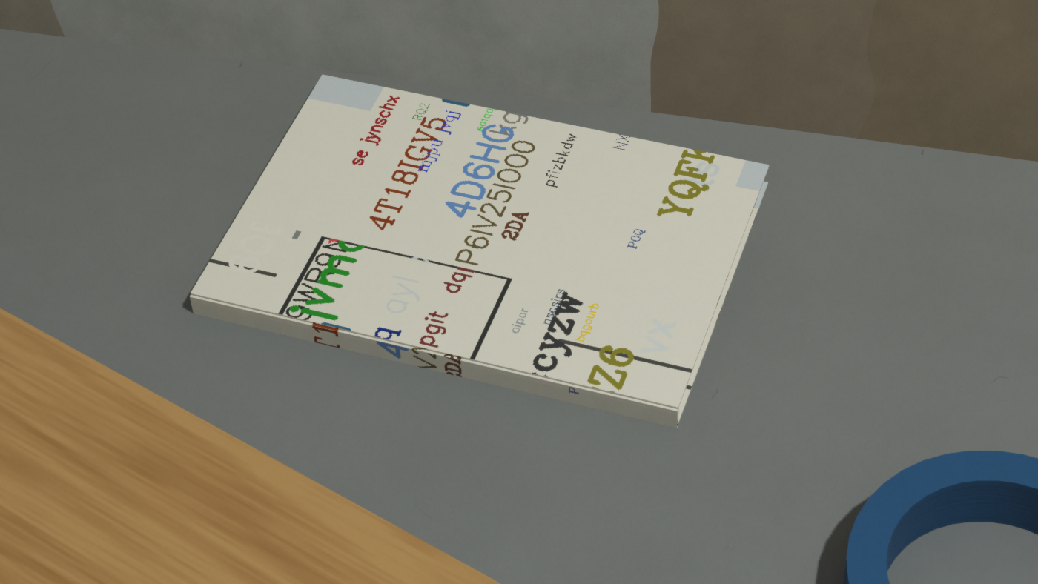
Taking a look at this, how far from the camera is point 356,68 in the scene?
1223 millimetres

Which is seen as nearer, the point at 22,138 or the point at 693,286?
the point at 693,286

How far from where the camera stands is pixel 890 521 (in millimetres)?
724

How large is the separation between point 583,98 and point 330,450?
1.506 feet

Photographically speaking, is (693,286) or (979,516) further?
(693,286)

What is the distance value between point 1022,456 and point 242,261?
311mm

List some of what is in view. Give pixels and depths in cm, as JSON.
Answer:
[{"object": "book", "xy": [489, 247], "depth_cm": 83.9}]

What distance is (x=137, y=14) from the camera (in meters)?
1.23

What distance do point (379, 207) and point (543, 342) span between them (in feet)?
0.33

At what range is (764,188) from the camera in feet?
2.85

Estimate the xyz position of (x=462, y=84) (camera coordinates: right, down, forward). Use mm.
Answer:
(-33, -119, 1213)

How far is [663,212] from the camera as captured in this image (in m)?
0.85

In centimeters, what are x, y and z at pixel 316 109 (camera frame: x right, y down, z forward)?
(-8.6, -7.8, 89.9)

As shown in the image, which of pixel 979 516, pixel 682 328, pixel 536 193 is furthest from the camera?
pixel 536 193

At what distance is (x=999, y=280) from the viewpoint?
0.83 meters

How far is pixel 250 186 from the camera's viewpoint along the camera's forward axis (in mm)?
884

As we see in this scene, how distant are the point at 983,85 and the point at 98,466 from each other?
0.56 meters

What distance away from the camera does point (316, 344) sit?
0.82 m
